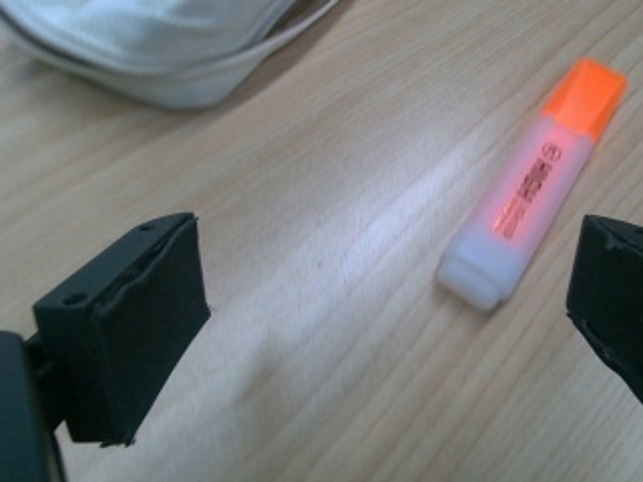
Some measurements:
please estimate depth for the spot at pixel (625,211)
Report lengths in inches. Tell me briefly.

The camera sees the spot at pixel (625,211) at a depth of 6.2 in.

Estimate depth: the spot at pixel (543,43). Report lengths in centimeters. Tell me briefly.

Looking through the camera, the spot at pixel (543,43) is about 19.4 cm away.

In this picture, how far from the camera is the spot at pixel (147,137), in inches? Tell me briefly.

In camera coordinates, the spot at pixel (147,137) has a depth of 6.9 in.

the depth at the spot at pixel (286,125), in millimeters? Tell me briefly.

The distance between the lens and the spot at pixel (286,125) is 176 mm.

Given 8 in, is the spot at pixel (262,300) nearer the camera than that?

yes

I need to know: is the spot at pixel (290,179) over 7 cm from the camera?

yes

